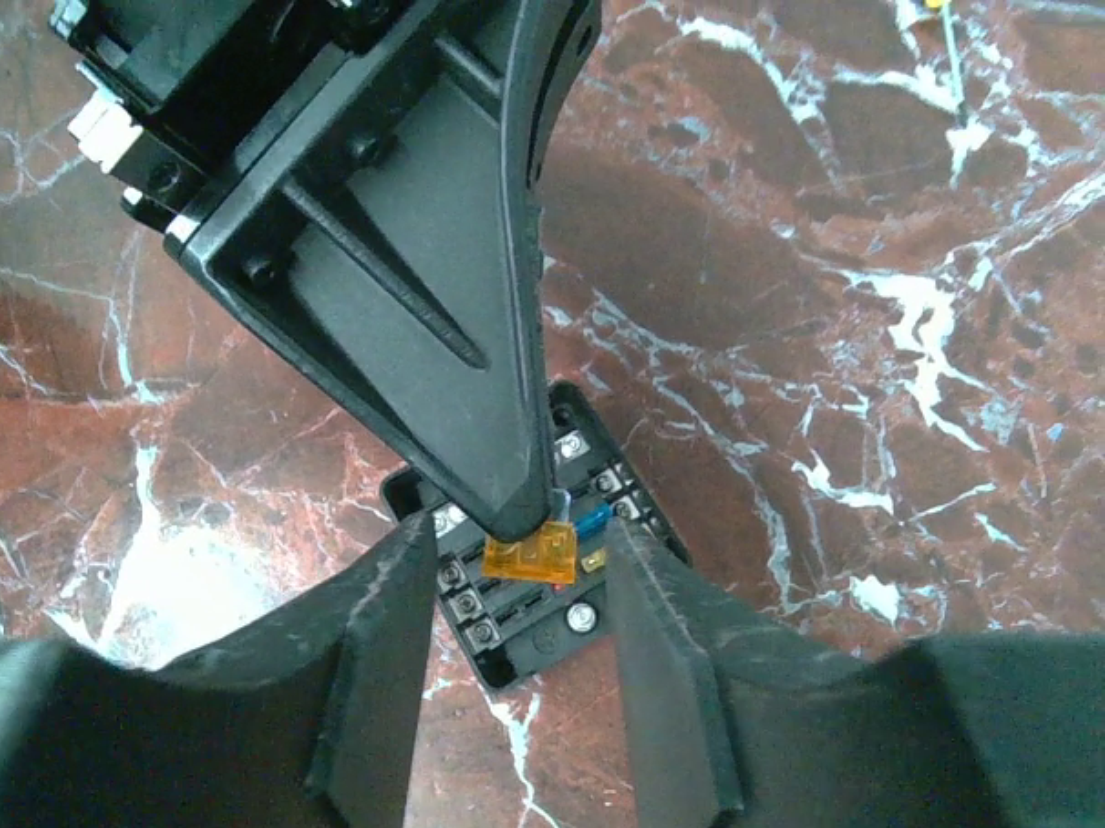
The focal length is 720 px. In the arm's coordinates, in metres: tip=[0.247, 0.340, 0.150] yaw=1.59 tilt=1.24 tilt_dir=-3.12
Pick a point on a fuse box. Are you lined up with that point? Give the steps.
Fuse box: pixel (507, 633)
Going straight down, the gripper lands at: (515, 606)
Error right in the image ≈ -0.002 m
Error up in the image ≈ -0.009 m
Image right, in the arm's axes = (cos(yaw), sin(yaw)) = (cos(1.59), sin(1.59)) = (-0.019, 1.000)
Image up, in the arm's axes = (-sin(yaw), cos(yaw)) = (-1.000, -0.019)
Move = error right × image right + error up × image up = -0.002 × (-0.019, 1.000) + (-0.009) × (-1.000, -0.019) = (0.009, -0.002) m
Goal = tip + move = (0.247, 0.340) + (0.009, -0.002) = (0.256, 0.338) m
Distance to move = √(0.009² + (-0.002)²) = 0.009 m
Lined up (within 0.02 m)? 0.009 < 0.02, so yes
